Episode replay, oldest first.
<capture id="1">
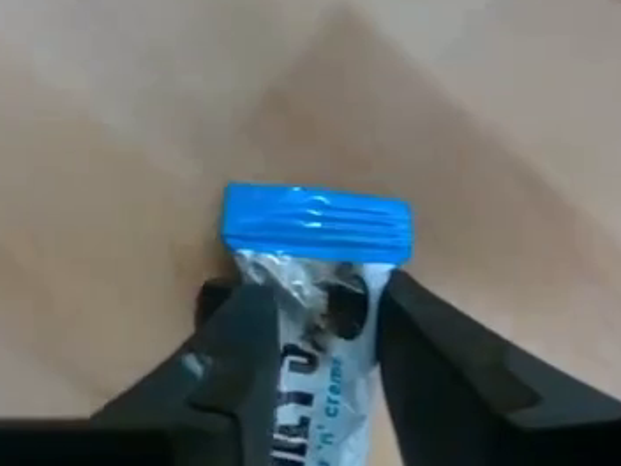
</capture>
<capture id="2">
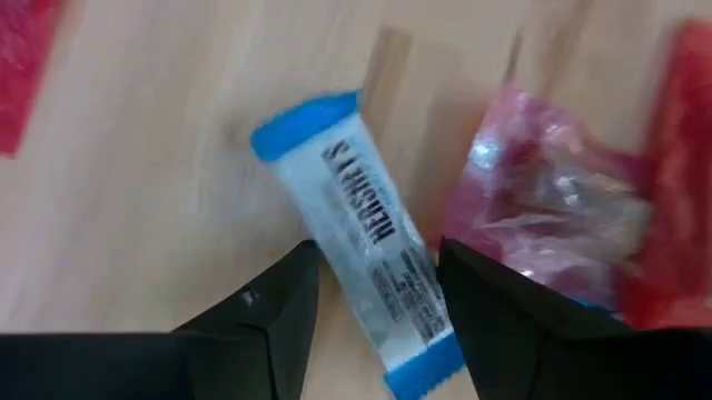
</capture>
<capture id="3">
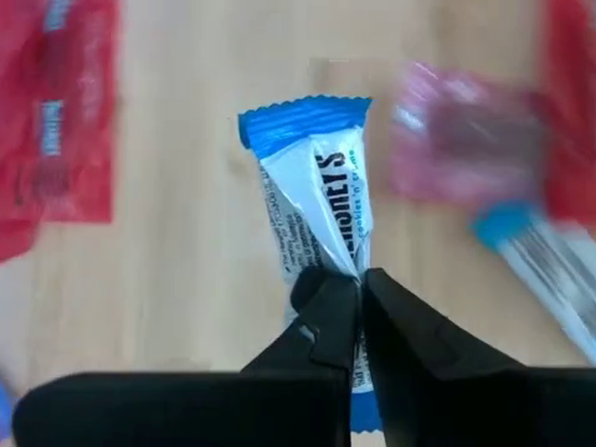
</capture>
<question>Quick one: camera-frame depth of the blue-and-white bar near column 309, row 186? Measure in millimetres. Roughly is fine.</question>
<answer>Roughly 97 millimeters.</answer>
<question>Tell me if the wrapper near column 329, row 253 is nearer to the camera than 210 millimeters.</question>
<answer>yes</answer>
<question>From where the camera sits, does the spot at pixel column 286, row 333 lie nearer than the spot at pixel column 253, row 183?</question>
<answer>yes</answer>
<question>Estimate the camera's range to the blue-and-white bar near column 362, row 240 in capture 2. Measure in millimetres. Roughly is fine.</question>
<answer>Looks like 100 millimeters.</answer>
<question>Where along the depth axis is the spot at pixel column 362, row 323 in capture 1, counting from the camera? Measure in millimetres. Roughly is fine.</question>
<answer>100 millimeters or so.</answer>
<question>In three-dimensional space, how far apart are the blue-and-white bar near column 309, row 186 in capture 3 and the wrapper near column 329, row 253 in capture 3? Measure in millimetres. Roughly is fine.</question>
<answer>That's roughly 17 millimeters.</answer>
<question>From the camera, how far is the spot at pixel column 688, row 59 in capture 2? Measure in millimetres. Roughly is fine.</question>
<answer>Somewhere near 116 millimeters.</answer>
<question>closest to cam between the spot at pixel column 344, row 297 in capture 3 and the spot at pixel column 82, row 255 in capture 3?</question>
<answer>The spot at pixel column 344, row 297 in capture 3, it seems.</answer>
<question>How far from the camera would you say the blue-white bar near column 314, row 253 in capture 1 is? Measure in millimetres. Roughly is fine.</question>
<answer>Roughly 97 millimeters.</answer>
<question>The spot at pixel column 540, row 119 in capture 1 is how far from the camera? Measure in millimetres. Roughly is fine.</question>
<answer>I'd estimate 104 millimeters.</answer>
